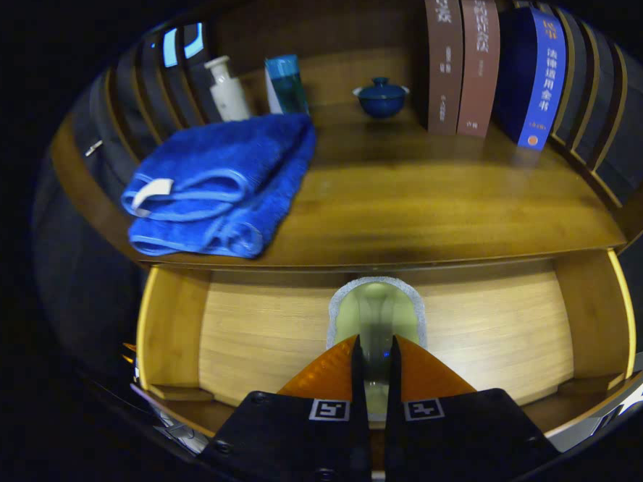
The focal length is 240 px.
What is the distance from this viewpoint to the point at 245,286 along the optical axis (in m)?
0.30

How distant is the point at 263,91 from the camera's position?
1.093ft

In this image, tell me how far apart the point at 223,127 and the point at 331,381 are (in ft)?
0.91

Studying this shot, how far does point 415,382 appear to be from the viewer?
0.245 ft

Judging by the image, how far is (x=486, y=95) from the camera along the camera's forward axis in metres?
0.16

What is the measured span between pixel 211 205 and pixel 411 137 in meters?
0.23

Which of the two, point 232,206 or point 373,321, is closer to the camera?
point 373,321

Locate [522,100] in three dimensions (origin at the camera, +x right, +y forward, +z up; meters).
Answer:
(0.211, 0.147, 0.191)

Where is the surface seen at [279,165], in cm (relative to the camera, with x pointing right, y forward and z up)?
(-4.0, 19.9, 7.5)

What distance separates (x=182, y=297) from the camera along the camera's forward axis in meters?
0.26

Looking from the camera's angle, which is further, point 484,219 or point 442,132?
point 442,132

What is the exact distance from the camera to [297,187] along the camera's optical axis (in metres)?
0.21

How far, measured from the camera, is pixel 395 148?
232mm

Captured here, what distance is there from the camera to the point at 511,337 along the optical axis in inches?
6.50

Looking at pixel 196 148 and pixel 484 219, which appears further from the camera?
pixel 196 148

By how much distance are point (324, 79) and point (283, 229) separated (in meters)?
0.32

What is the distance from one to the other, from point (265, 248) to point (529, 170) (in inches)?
10.84

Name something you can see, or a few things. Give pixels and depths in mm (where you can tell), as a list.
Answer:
- small blue lidded bowl (381, 98): 237 mm
- teal container (287, 83): 228 mm
- open drawer (256, 335): 256 mm
- bench (415, 205): 176 mm
- folded blue towel (221, 191): 169 mm
- white pump bottle (227, 89)
